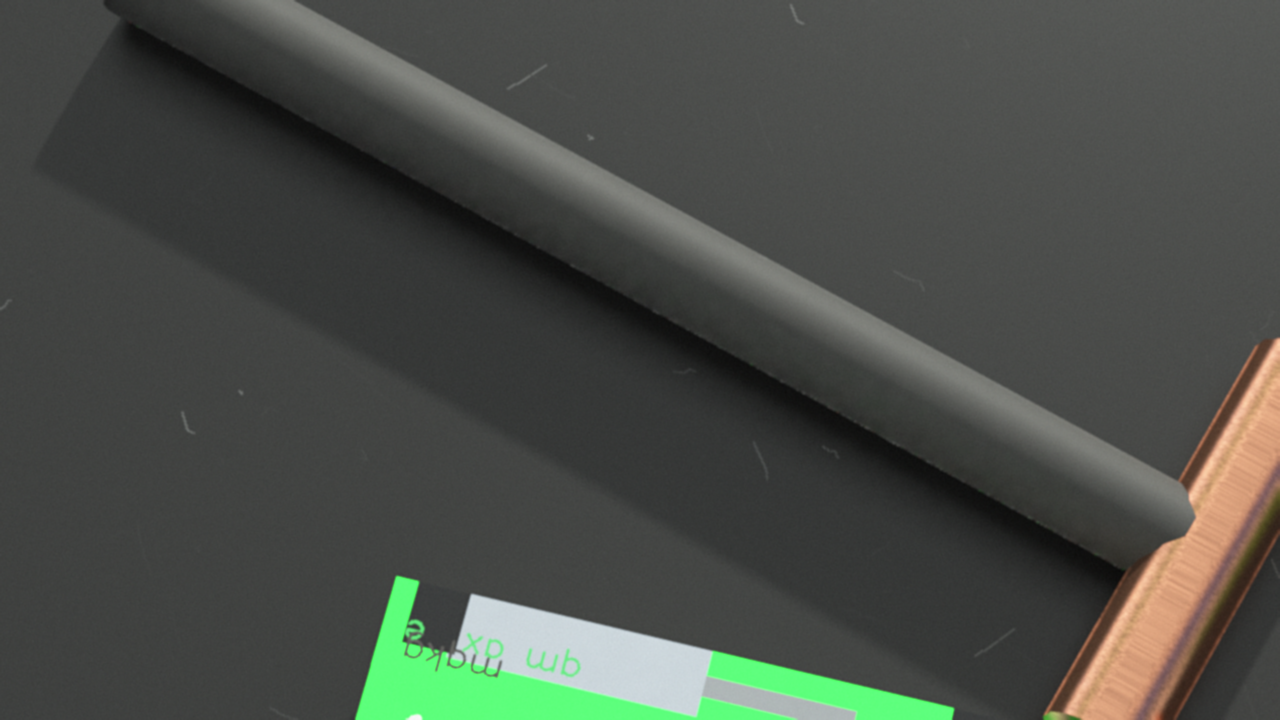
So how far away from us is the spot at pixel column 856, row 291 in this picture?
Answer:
roughly 86.6 cm
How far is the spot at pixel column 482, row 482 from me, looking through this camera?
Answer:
roughly 84.5 cm
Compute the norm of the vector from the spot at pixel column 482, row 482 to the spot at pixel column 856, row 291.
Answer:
roughly 10.6 cm
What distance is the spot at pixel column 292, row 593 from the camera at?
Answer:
roughly 83.4 cm
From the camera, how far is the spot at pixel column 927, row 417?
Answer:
roughly 82.8 cm
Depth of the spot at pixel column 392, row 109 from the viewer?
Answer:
roughly 85.7 cm
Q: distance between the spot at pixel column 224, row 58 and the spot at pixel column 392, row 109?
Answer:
roughly 4.7 cm
